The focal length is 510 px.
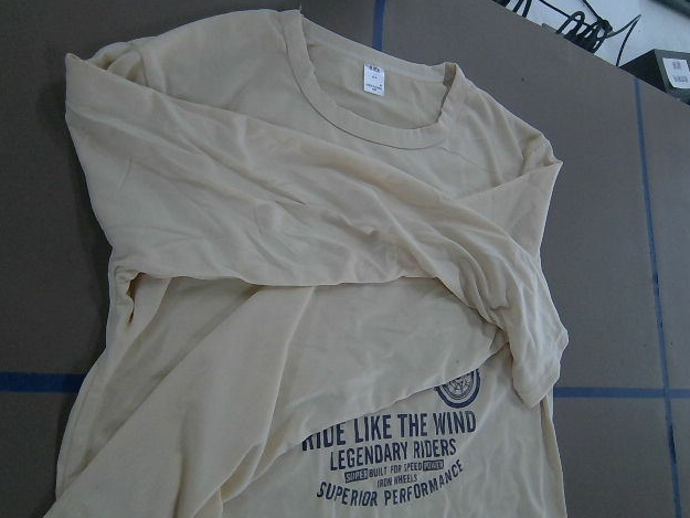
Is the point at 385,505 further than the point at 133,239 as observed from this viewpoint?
Yes

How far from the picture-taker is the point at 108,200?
314mm

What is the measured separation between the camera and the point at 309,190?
1.271ft

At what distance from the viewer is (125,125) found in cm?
32.5

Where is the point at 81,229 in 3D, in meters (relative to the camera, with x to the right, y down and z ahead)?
(-0.156, -0.018, 0.303)

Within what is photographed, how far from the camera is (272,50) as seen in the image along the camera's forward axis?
393 mm

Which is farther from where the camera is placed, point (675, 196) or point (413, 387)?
point (675, 196)

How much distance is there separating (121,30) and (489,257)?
32.9cm

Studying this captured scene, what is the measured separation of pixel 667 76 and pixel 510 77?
0.431 metres

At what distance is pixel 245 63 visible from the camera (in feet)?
1.247

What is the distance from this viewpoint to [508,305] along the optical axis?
1.464 feet

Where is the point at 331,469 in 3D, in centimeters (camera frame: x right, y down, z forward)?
(-0.9, 14.5, 35.1)

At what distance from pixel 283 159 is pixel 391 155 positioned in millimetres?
103

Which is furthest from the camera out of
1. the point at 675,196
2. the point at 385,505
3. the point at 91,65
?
the point at 675,196

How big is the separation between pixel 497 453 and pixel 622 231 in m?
0.317

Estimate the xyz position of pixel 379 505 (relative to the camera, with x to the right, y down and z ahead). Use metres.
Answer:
(0.024, 0.176, 0.364)

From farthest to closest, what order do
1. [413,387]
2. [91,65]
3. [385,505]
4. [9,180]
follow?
1. [413,387]
2. [385,505]
3. [91,65]
4. [9,180]

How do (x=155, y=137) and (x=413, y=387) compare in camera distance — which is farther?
(x=413, y=387)

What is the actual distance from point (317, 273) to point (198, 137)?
124 millimetres

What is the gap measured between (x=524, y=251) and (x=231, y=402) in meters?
0.300

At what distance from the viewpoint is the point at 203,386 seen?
0.315m

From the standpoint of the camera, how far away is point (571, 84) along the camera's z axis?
592 mm

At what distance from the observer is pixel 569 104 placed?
58.2 cm
